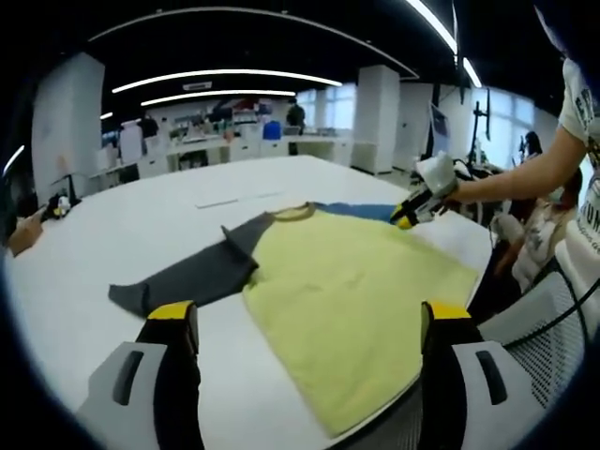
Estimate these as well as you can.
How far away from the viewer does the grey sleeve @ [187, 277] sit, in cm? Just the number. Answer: 26.5
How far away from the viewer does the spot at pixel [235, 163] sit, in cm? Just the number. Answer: 101.3
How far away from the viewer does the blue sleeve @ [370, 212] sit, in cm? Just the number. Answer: 50.9
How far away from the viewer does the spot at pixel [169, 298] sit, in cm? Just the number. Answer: 21.9
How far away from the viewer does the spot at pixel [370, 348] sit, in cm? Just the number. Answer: 19.4
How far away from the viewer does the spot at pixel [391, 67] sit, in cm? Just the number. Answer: 313.9
